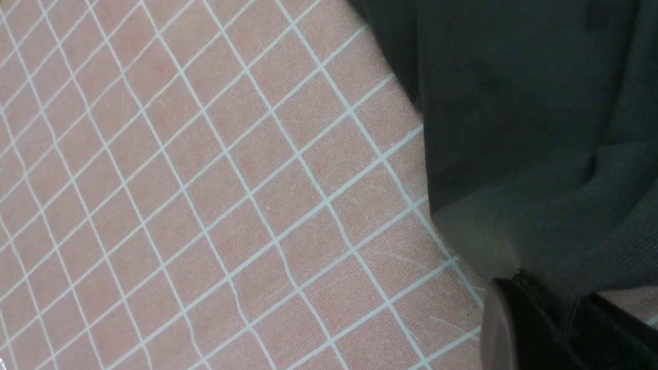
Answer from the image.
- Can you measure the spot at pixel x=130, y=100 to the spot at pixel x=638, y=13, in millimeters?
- The distance of the spot at pixel x=130, y=100 from the spot at pixel x=638, y=13 is about 361 mm.
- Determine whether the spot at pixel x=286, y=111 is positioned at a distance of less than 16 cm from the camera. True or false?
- false
